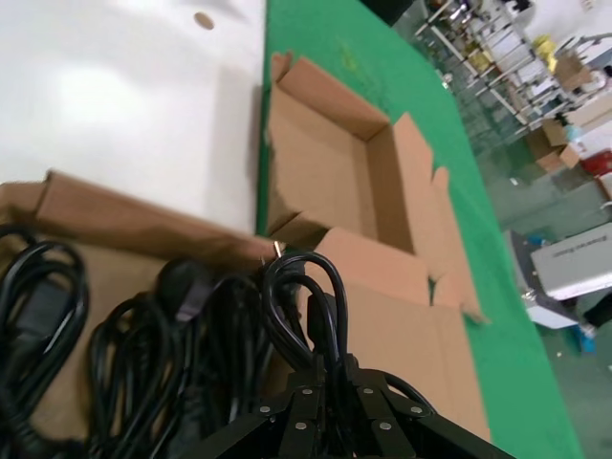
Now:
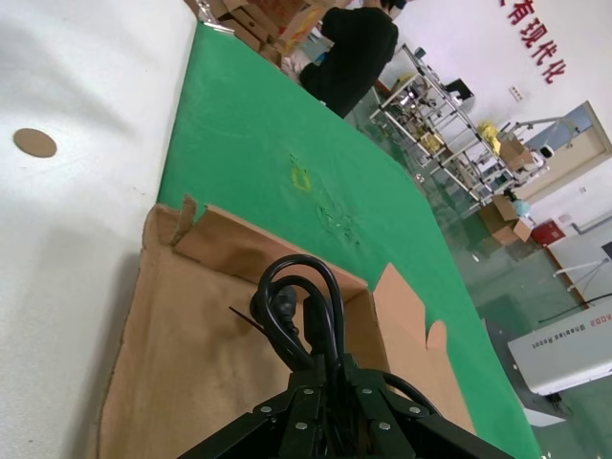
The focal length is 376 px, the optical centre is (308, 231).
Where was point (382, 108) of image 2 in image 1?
[429, 23]
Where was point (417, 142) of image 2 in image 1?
[464, 60]
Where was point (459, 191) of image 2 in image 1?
[507, 116]
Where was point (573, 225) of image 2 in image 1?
out of view
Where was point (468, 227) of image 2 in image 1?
[511, 153]
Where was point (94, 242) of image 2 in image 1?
[239, 75]
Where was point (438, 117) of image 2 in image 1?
[491, 32]
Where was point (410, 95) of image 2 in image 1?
[462, 7]
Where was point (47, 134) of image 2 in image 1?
[208, 16]
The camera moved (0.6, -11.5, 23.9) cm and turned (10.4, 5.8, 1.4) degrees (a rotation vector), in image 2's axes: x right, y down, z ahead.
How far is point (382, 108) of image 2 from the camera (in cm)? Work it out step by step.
Same point in image 1: (429, 23)
Lens distortion: small
Corrected for the turn = (429, 23) rotated by (-10.4, -5.8, -1.4) degrees = (377, 107)
Disparity in x = 377 - 382 = -5 px, too small to triangulate
Depth by eye ≈ 442.3 cm
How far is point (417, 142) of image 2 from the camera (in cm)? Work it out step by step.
Same point in image 1: (464, 60)
Lens distortion: small
Corrected for the turn = (464, 60) rotated by (-10.4, -5.8, -1.4) degrees = (410, 138)
Disparity in x = 410 - 417 = -7 px, too small to triangulate
Depth by eye ≈ 449.0 cm
